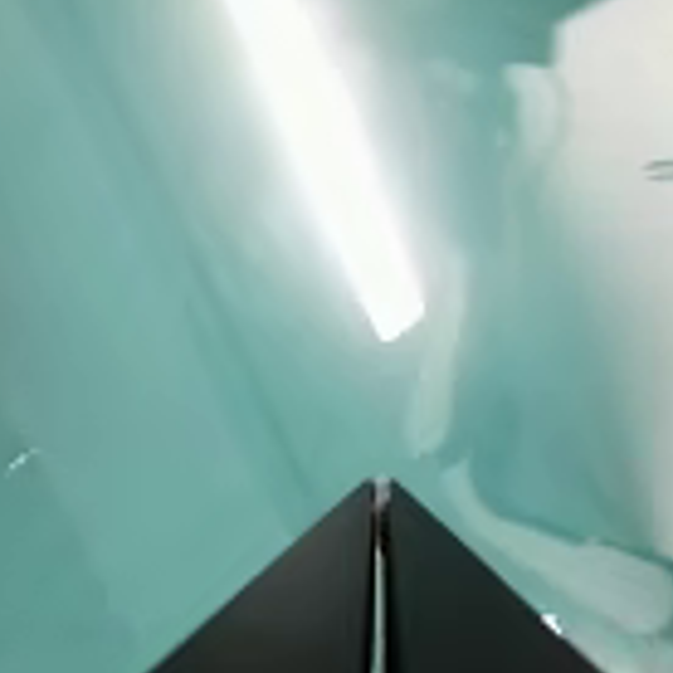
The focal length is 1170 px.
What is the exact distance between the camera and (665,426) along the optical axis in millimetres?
587

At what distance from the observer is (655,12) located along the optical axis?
1.910 feet

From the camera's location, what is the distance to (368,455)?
0.461 metres

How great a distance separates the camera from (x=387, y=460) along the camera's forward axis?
46.7cm
